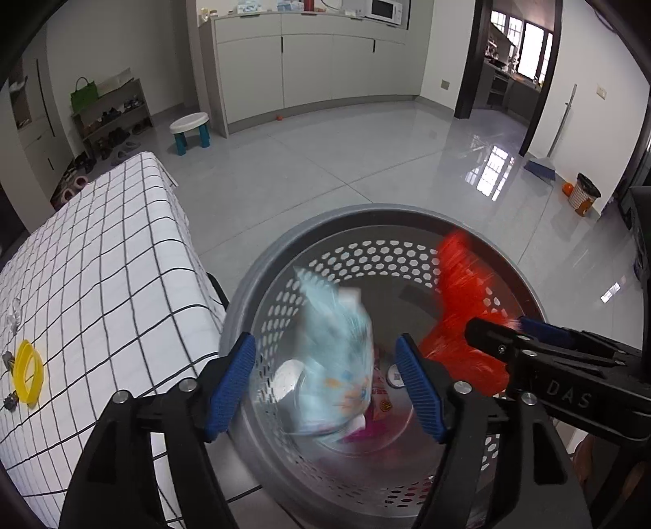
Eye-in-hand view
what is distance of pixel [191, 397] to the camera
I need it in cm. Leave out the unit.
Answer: 7
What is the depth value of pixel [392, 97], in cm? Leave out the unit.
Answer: 190
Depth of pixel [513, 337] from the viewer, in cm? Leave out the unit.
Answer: 10
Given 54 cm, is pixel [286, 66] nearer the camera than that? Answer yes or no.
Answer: No.
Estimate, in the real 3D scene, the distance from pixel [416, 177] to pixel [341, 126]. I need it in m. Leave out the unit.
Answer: 0.69
